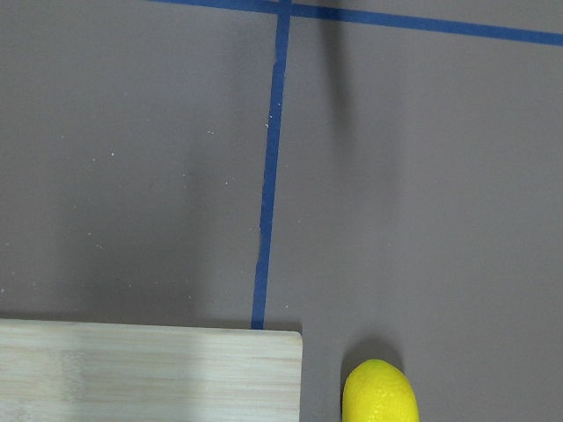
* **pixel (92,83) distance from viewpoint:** 31.9cm.
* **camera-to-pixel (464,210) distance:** 33.3cm.
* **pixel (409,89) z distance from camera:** 33.1cm.
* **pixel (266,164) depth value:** 32.6cm.
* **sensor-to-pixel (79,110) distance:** 31.9cm.
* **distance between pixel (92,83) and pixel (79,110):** 2.3cm.
